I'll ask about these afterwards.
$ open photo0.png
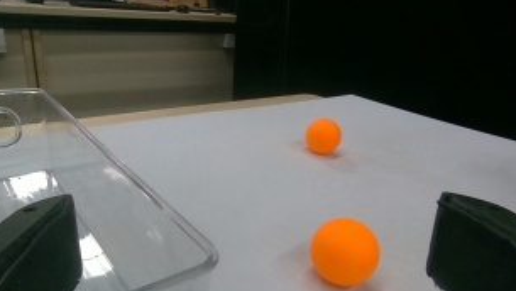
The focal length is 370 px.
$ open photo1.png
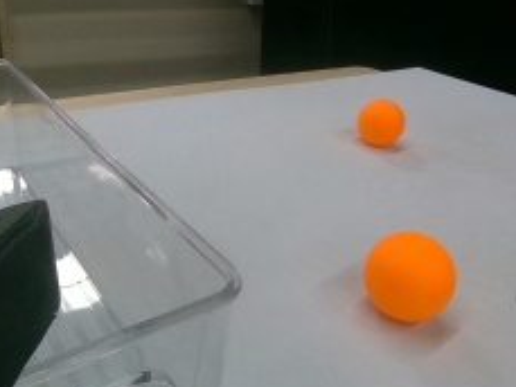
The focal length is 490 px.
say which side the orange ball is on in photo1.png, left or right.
right
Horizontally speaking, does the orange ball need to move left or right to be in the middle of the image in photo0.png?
left
